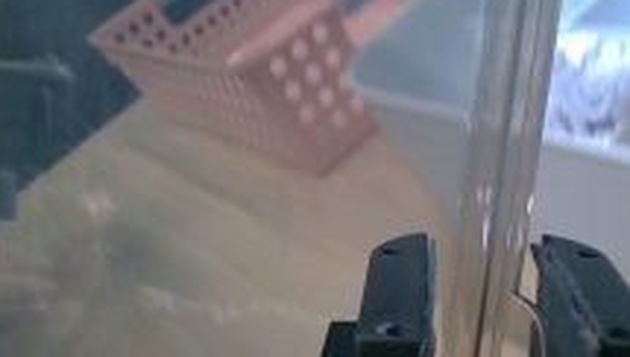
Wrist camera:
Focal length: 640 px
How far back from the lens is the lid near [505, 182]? As far as I can tell, the lid near [505, 182] is 9.2 centimeters from the camera.
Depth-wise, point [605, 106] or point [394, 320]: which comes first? Checking point [605, 106] against point [394, 320], the one with less depth is point [394, 320].
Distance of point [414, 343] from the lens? In this image, the depth of point [414, 343] is roughly 7.1 centimeters.
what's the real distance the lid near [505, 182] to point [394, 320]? A string stretched from the lid near [505, 182] to point [394, 320] would measure 3.0 centimeters.
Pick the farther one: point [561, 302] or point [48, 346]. In this photo, of point [561, 302] and point [48, 346], the more distant one is point [48, 346].
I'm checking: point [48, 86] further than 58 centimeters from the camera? Nope.
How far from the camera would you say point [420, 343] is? The depth of point [420, 343] is 7.2 centimeters.
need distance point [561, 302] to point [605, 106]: Point [605, 106] lies at a distance from point [561, 302] of about 13.6 centimeters.
